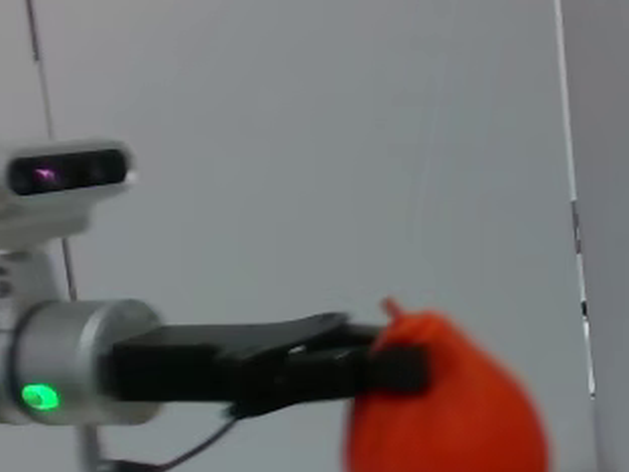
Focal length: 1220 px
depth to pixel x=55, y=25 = 84.2 centimetres.
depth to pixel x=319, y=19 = 90.2 centimetres.
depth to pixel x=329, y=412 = 93.0 centimetres.
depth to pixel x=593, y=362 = 99.0 centimetres.
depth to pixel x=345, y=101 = 91.2 centimetres.
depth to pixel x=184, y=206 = 87.7 centimetres.
